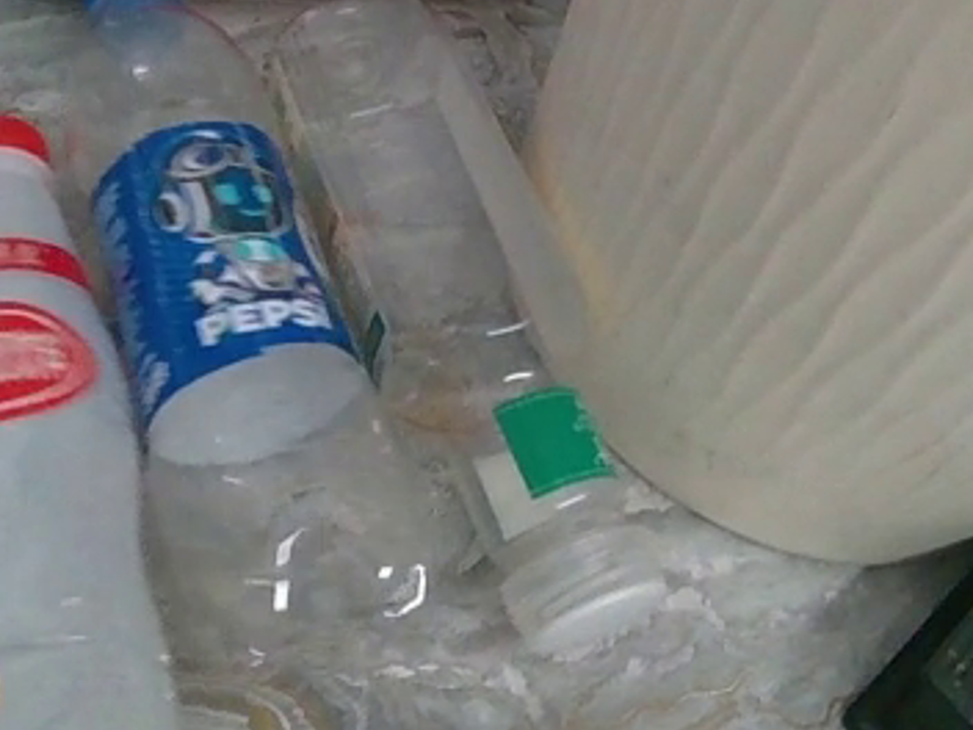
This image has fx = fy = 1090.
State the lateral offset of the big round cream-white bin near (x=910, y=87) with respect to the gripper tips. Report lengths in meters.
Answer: From here, 0.077 meters to the right.
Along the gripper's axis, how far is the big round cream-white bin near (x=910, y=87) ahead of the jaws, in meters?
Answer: 0.129 meters ahead.
